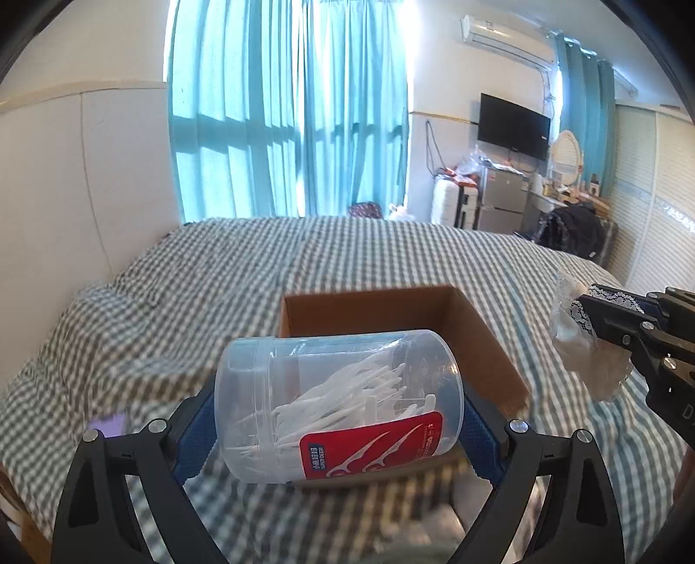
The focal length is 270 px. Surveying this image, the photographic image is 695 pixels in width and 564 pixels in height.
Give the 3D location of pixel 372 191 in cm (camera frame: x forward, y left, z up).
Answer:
(228.2, -32.4, 95.5)

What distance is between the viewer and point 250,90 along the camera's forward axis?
1.05 metres

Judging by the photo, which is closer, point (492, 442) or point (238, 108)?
point (492, 442)

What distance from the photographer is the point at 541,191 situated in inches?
63.27

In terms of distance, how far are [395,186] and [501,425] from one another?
2.40 meters

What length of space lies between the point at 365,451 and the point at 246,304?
0.39 m

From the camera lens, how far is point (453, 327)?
321 mm

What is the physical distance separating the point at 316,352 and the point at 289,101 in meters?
2.16

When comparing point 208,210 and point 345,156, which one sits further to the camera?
point 345,156

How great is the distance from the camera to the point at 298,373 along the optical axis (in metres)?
0.09

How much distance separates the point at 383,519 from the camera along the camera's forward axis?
0.18m

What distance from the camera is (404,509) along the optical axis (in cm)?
18.9

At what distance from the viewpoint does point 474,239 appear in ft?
1.99

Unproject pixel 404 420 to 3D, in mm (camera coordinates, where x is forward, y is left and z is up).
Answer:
(79, -22, -41)

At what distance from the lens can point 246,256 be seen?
582mm

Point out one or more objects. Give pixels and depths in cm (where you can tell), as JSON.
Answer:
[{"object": "pale lace-trimmed cloth", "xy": [578, 343]}, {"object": "open cardboard box", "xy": [487, 343], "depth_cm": 25.2}, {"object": "gingham-covered bed", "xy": [243, 278], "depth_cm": 51.0}, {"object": "clear plastic jar", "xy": [339, 404]}]

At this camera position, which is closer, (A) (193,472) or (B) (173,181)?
(A) (193,472)

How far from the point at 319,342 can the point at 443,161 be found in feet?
7.57
